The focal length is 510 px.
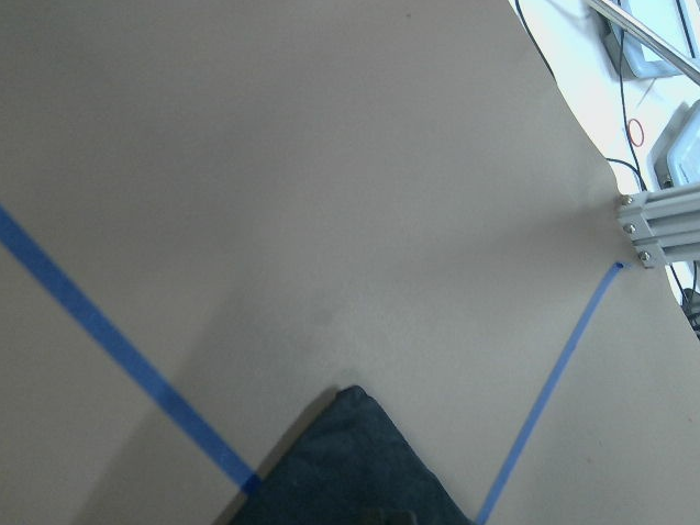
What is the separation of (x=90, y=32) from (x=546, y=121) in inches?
13.83

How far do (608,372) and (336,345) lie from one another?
27.4 cm

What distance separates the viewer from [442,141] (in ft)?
1.201

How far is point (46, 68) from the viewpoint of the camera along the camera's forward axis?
232 millimetres

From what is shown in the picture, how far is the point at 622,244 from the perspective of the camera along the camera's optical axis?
47.4 cm

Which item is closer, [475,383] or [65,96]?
[65,96]

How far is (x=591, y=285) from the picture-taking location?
0.442 meters

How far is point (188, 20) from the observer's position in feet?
0.896

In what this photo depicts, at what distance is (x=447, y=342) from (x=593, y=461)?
0.592 feet

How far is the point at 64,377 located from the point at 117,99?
13.2 cm

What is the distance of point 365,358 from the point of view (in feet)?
0.997

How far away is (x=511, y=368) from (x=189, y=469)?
232 mm

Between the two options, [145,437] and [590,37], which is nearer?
[145,437]

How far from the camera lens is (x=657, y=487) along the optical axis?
454 millimetres

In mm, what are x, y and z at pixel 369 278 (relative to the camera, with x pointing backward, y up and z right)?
(-313, -10, 12)

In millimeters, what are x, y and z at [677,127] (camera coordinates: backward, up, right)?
(-803, 212, 516)

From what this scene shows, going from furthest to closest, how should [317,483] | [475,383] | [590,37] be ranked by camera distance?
[590,37] > [475,383] > [317,483]

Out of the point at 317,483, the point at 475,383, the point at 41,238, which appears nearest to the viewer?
the point at 41,238

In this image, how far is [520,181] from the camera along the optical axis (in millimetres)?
408

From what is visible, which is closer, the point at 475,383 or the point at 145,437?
the point at 145,437

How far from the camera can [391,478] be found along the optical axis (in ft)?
0.982

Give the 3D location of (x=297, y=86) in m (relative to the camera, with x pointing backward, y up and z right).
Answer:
(-0.305, 0.105, -0.031)
